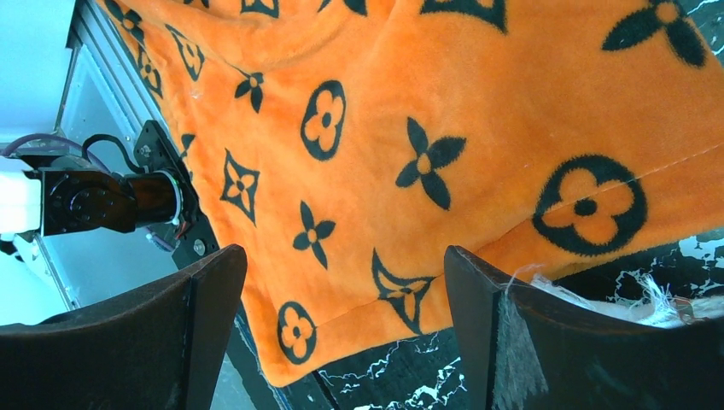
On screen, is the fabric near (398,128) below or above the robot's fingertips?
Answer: Above
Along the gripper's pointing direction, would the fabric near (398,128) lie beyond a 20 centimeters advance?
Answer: No
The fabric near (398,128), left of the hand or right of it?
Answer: right
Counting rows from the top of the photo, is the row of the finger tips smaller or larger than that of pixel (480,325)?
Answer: Smaller
